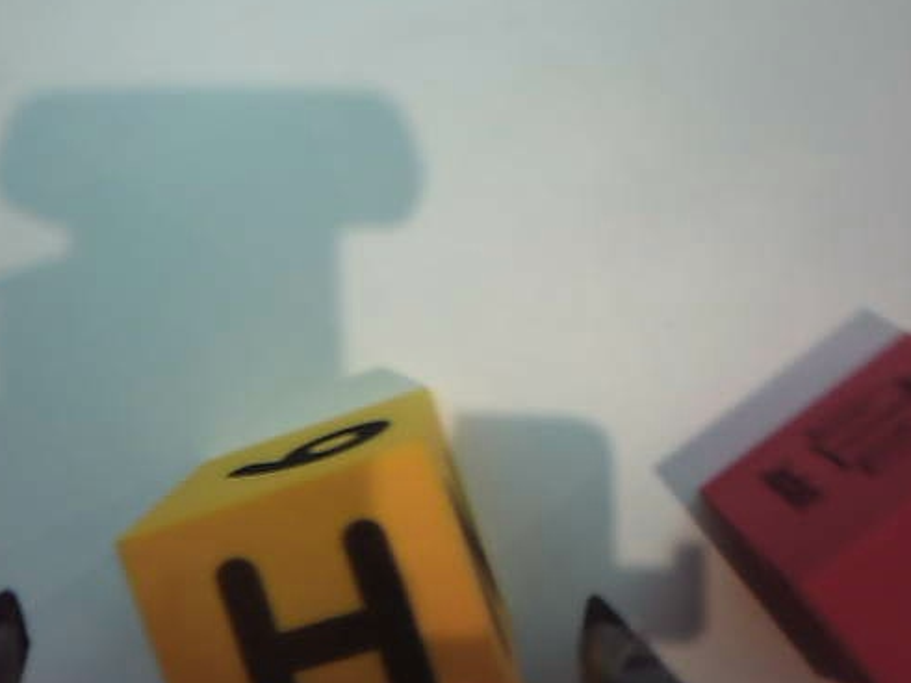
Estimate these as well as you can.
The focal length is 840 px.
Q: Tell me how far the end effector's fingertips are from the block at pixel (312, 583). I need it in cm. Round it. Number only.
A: 2
